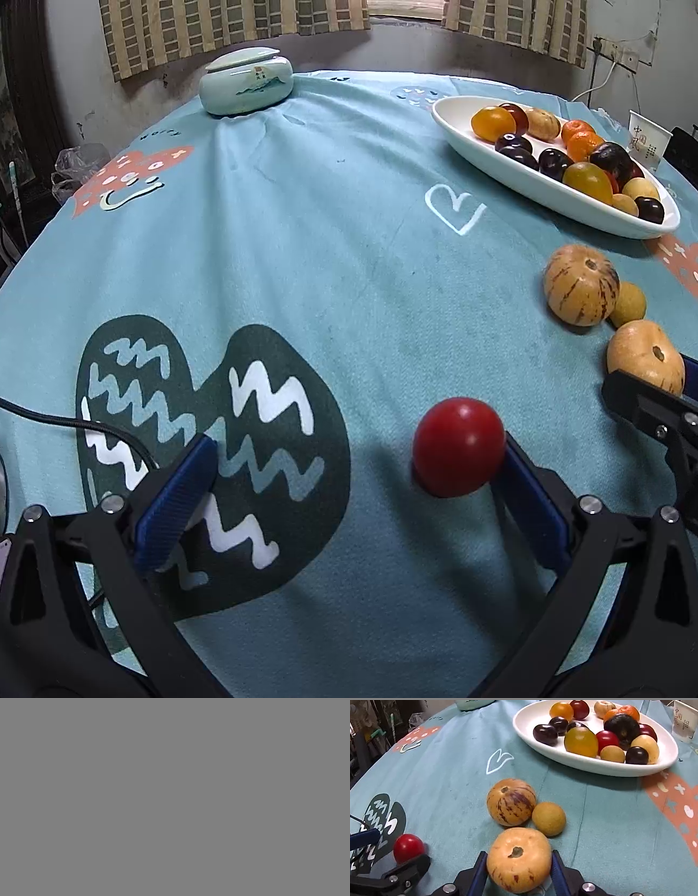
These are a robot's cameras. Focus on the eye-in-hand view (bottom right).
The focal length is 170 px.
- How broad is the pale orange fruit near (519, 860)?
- 4.1 centimeters.
